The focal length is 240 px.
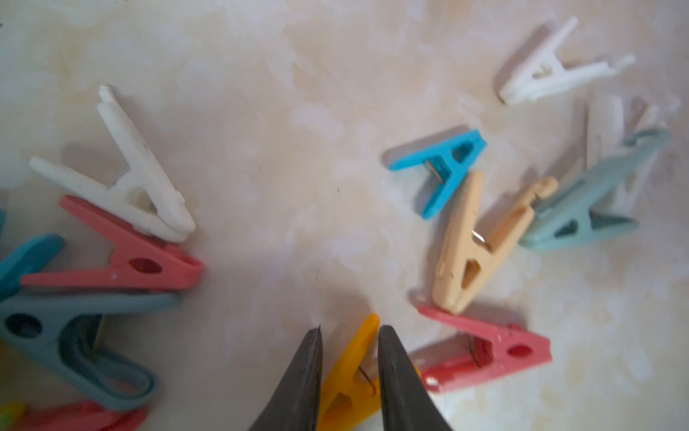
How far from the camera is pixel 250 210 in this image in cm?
10.5

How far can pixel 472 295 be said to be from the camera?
10.0cm

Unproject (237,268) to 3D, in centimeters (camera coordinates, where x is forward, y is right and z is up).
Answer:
(10.0, -4.5, -2.3)

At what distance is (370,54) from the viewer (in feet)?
0.41

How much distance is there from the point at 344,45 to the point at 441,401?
0.533 ft

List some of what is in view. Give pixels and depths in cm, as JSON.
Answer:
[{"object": "orange pin", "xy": [348, 377], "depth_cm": 9.5}, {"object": "red pin", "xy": [492, 349], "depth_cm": 10.2}]

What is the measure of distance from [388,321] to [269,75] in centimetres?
12.0

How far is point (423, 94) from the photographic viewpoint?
0.12 metres

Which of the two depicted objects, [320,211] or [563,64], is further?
[563,64]

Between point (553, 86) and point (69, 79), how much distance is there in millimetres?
227

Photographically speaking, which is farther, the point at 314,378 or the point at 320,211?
the point at 320,211

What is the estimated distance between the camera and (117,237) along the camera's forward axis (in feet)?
0.28

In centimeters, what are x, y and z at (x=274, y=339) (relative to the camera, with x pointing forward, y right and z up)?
(9.8, -2.9, -5.0)

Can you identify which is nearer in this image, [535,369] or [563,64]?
[535,369]

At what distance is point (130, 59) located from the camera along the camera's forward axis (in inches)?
4.26

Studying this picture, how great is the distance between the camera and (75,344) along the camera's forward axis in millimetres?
78

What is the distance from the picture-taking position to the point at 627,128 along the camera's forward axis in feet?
0.45

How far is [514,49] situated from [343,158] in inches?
4.63
